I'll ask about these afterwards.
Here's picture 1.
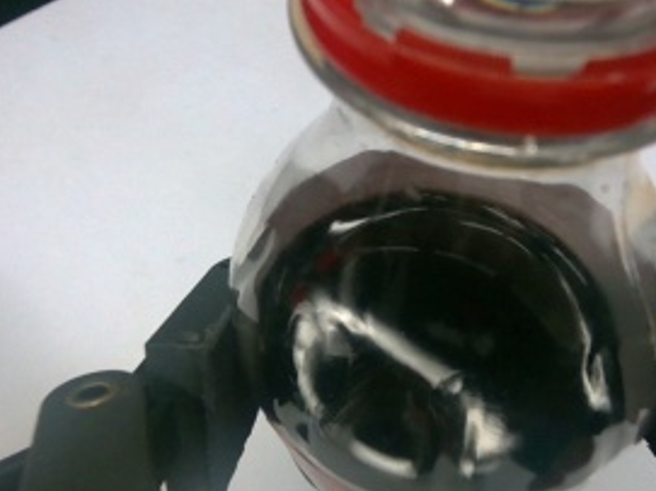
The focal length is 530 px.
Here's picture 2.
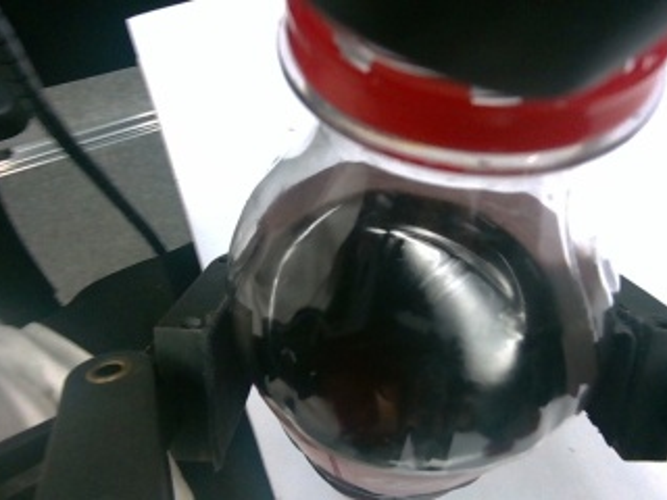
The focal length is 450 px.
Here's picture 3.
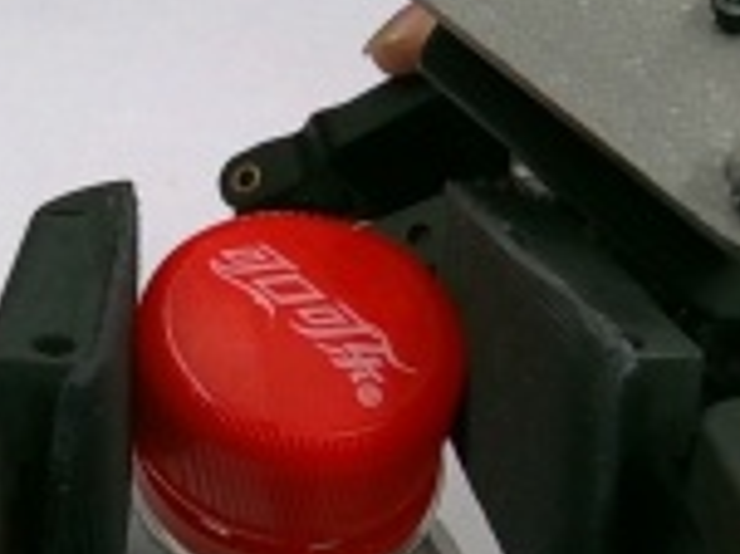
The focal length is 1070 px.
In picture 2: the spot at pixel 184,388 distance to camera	81 millimeters
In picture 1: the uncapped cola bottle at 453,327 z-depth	64 millimeters
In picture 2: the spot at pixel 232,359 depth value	89 millimeters
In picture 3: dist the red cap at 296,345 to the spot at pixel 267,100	357 millimeters
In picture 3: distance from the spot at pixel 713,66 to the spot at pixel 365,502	56 millimeters
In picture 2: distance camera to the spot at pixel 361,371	77 millimeters
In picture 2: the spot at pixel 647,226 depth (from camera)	251 millimeters
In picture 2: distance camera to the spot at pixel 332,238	77 millimeters
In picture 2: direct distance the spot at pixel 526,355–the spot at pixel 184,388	59 millimeters
